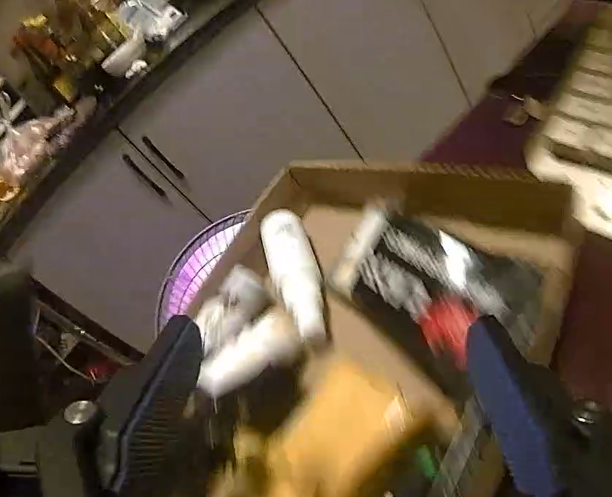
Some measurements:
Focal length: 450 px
how far away is the box at (427, 177) from pixel (145, 429)
Answer in a sentence. The real-world distance between pixel (145, 429) and the box at (427, 177) is approximately 209 millimeters.
Are the camera and the box at (427, 177) separated by more than 100 millimeters? Return a boolean. True
How far does the camera sit from pixel (406, 484)? Answer in a sentence. Looking through the camera, pixel (406, 484) is about 168 millimeters away.
Which is more close to camera, pixel (154, 270) or the spray bottle at (295, 276)? Answer in a sentence. In the comparison between pixel (154, 270) and the spray bottle at (295, 276), the closer to the camera is the spray bottle at (295, 276).
